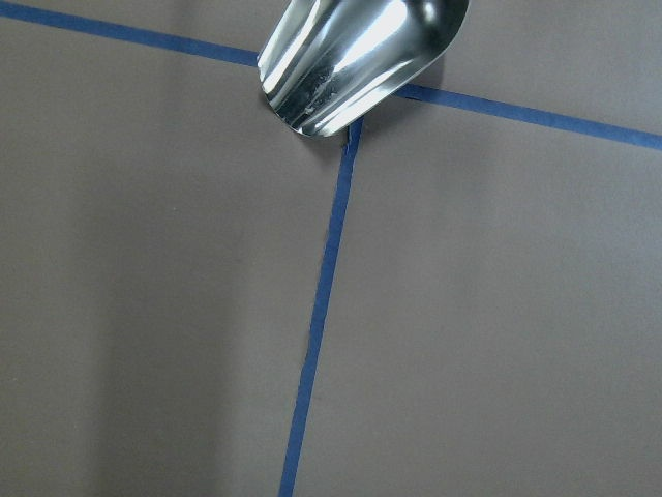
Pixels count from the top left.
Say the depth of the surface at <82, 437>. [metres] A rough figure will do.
0.34 m

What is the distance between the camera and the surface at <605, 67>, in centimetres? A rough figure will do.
34 cm

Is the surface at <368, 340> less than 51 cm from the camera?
yes

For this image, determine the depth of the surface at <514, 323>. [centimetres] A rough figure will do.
35 cm

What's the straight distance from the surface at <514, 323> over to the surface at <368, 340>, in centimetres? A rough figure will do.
11 cm

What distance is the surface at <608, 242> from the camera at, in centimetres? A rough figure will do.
35 cm

